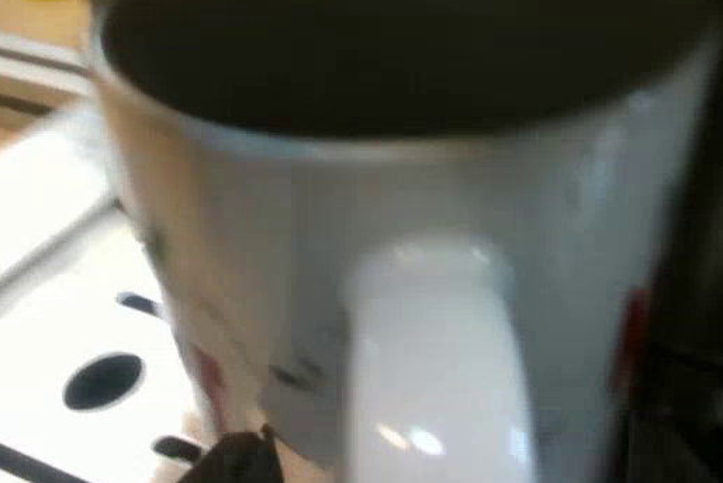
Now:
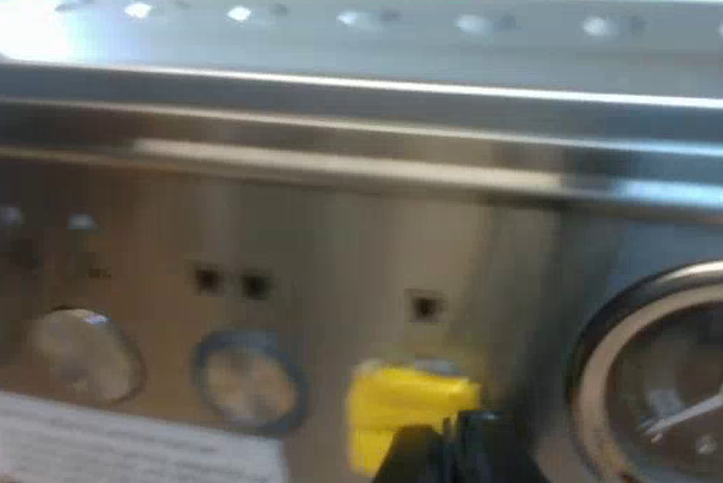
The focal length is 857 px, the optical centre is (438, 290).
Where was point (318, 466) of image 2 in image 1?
out of view
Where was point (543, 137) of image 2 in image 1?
out of view
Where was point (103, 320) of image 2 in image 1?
out of view
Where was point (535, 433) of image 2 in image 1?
out of view
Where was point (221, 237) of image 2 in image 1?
out of view
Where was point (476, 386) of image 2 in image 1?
out of view
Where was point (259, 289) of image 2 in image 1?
out of view
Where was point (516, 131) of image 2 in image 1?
out of view
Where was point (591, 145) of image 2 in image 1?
out of view
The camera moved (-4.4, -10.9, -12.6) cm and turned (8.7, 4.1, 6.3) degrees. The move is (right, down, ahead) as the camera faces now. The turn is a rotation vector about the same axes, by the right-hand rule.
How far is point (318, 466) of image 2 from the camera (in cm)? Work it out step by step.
Same point in image 1: out of view, so can't triangulate
Estimated depth ~ 14.9 cm
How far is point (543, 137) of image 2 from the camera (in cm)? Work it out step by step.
Same point in image 1: out of view, so can't triangulate
Estimated depth ~ 10.8 cm
